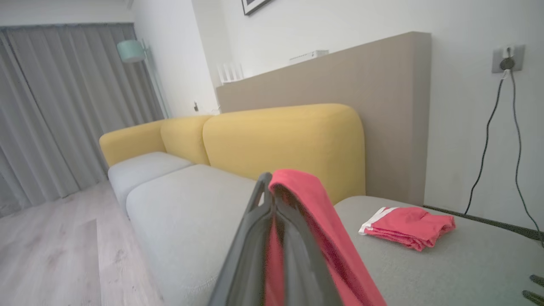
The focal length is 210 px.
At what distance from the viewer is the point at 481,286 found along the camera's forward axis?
1.196ft

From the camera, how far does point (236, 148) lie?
1.26 m

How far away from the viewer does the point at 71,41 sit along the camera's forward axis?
2.58 meters

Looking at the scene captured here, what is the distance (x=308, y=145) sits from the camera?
81.7 centimetres

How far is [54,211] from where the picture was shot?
2185mm

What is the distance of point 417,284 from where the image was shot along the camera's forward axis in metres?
0.39

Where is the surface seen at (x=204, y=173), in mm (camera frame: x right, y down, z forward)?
(-431, 72, 1317)

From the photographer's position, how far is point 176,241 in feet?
2.32

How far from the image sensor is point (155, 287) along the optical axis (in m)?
0.98

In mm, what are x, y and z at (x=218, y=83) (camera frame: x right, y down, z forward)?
(-490, -727, 1898)

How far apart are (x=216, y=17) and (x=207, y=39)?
225 mm

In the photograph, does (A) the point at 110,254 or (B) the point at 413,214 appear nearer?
(B) the point at 413,214

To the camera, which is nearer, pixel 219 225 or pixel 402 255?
pixel 402 255

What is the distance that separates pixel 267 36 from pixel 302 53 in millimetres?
368

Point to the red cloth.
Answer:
(314,213)

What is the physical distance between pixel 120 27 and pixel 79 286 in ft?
11.46

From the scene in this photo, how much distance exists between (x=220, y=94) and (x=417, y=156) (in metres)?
1.54
